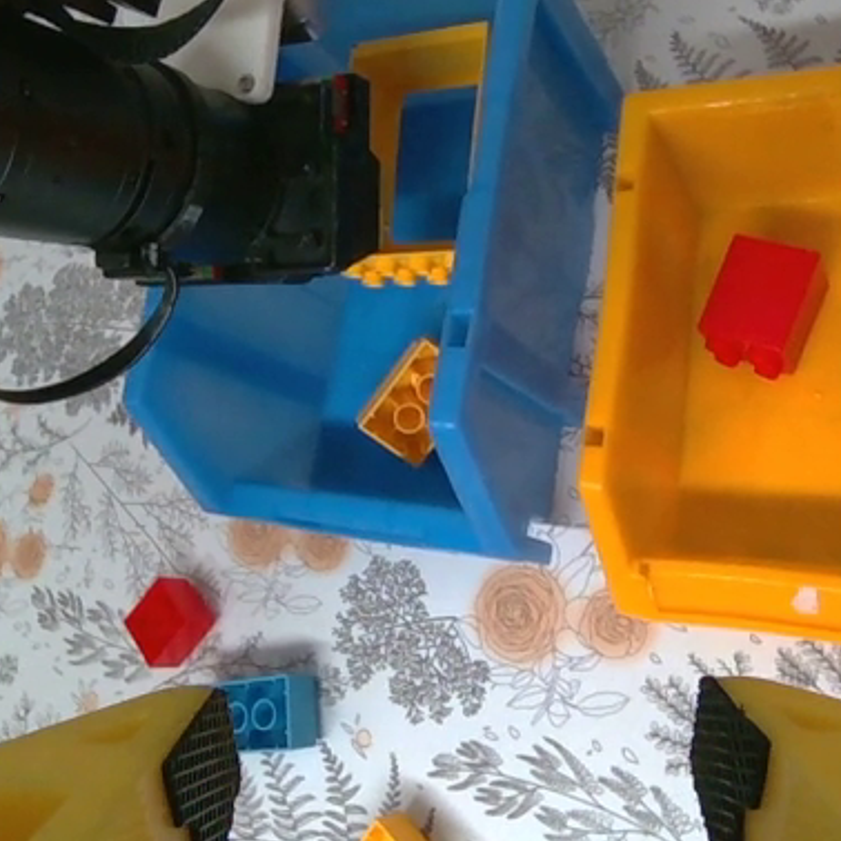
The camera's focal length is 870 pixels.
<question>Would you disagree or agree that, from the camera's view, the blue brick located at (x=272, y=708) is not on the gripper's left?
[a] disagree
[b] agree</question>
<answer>a</answer>
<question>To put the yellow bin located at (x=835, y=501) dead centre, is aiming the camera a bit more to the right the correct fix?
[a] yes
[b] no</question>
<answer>a</answer>
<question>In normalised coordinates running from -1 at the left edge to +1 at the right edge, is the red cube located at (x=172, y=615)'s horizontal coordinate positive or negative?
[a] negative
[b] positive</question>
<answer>a</answer>
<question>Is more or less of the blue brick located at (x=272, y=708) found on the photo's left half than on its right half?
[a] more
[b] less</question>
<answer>a</answer>
